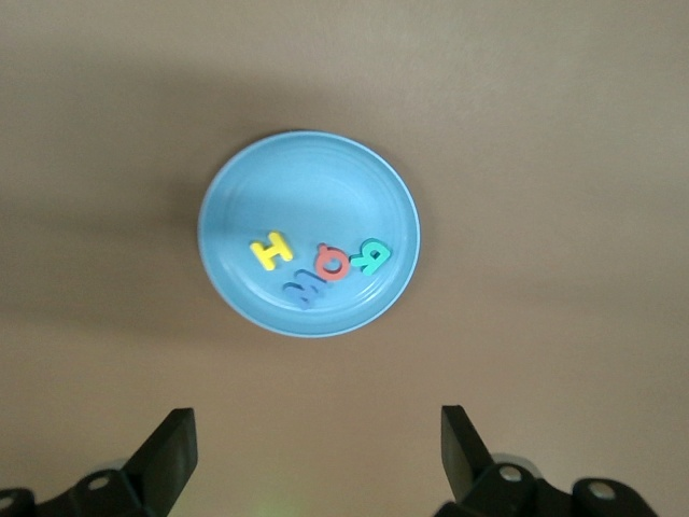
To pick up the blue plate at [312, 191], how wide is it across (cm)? Maybe 19.4 centimetres.
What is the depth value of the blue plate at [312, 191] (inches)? About 14.7 inches.
